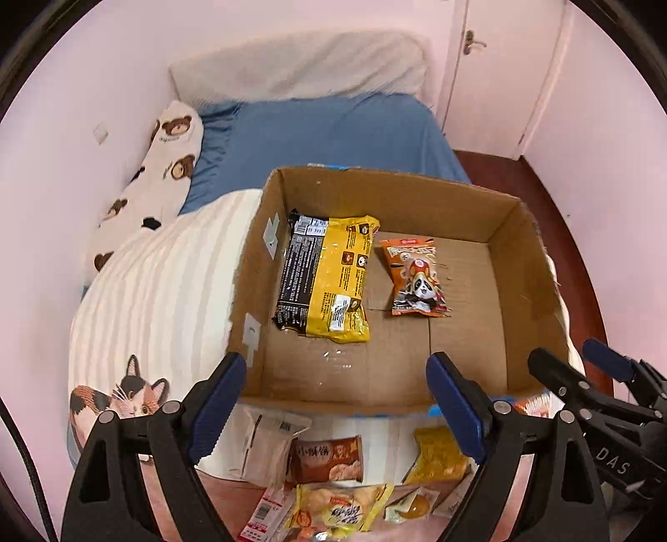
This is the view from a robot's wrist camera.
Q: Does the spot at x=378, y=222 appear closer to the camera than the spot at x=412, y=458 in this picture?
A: No.
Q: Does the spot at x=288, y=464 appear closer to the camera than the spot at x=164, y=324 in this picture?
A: Yes.
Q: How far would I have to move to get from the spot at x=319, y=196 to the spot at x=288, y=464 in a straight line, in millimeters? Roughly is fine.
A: 325
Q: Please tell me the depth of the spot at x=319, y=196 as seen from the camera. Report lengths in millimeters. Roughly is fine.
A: 304
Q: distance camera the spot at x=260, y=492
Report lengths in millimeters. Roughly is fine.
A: 225
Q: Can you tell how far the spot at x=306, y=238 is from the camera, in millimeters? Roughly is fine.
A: 301
